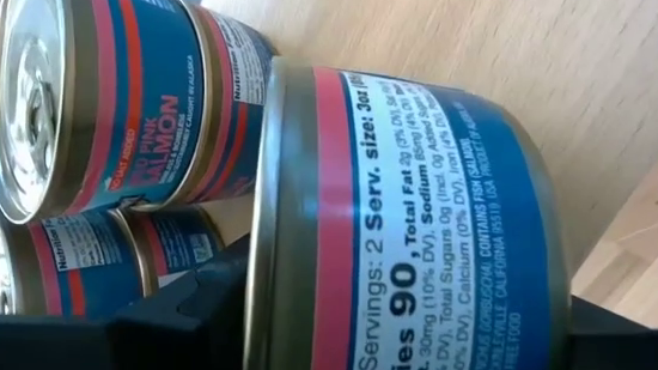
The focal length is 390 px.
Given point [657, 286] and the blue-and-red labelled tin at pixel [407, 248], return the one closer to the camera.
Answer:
the blue-and-red labelled tin at pixel [407, 248]
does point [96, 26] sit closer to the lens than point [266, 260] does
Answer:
nope
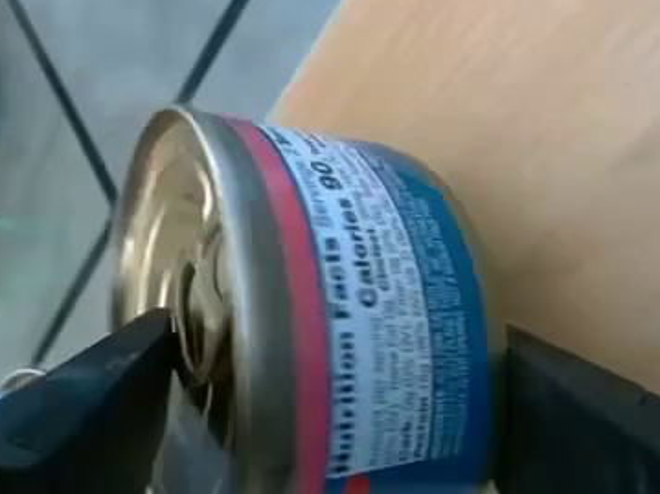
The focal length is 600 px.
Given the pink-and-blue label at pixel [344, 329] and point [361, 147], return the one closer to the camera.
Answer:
the pink-and-blue label at pixel [344, 329]
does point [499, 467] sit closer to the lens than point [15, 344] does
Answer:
yep
